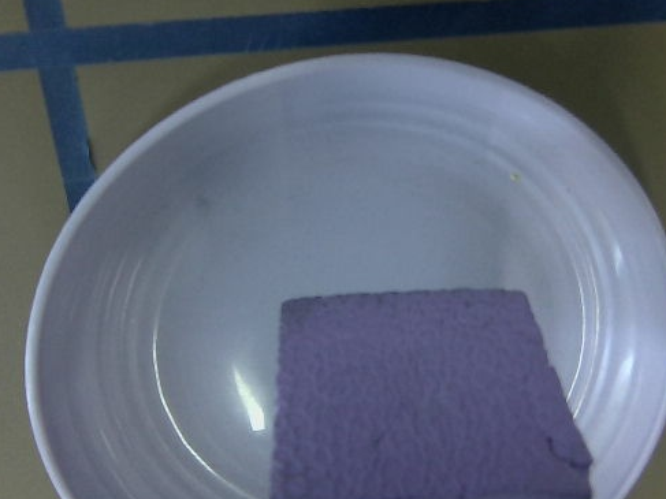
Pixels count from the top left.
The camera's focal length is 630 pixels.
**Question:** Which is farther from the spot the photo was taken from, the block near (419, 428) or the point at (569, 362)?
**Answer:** The point at (569, 362).

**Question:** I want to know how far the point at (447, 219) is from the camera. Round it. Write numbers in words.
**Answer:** Twenty centimetres.

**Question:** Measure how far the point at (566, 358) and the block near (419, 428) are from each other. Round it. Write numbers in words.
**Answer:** Twelve centimetres.

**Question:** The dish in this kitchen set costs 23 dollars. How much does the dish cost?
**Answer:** 23 dollars

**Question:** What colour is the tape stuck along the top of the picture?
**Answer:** Blue

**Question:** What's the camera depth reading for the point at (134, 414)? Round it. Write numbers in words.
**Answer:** Twenty-one centimetres.

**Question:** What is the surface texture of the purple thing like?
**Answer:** Bumpy and pebbled, like foam

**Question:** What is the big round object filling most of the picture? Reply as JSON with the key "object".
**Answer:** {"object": "bowl"}

